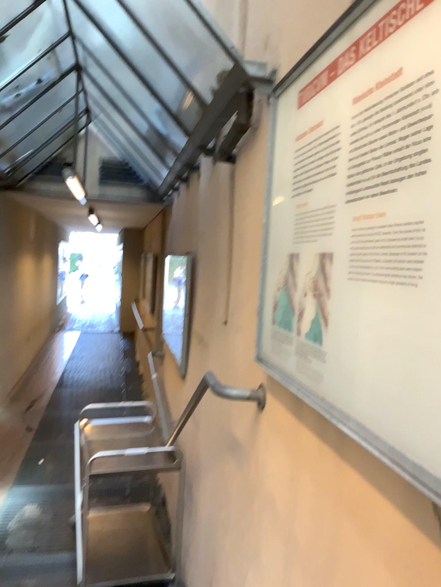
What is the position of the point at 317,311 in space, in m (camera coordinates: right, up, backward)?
(0.23, -0.05, -1.17)

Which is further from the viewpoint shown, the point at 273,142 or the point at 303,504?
the point at 273,142

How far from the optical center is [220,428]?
7.54ft

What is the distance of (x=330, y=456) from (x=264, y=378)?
58 cm

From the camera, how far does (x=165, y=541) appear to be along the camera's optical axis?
315 centimetres

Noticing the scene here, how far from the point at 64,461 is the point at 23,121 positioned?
9.82 ft

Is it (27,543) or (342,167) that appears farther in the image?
(27,543)

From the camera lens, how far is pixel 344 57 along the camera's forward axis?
1.08 m

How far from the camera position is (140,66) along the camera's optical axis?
8.63 ft

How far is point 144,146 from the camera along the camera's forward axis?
3779 mm

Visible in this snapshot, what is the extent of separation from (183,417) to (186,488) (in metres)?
0.79

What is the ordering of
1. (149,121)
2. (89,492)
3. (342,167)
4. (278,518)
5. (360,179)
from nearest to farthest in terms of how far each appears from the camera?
(360,179) < (342,167) < (278,518) < (149,121) < (89,492)

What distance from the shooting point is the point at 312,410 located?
123cm

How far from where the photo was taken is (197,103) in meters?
2.34

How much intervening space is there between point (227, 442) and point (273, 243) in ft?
3.44

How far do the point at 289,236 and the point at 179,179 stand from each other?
2960 millimetres

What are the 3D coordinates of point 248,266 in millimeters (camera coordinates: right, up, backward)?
(108, 105, -1991)

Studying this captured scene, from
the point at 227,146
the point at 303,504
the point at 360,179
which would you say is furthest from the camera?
the point at 227,146

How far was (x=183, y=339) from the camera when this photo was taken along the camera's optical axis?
3.55 meters

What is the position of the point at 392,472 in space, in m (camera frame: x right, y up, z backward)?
(0.31, -0.33, -0.89)

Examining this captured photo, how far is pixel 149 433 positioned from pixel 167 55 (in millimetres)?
2383

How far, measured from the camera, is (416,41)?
0.81 m

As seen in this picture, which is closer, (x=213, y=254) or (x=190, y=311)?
(x=213, y=254)
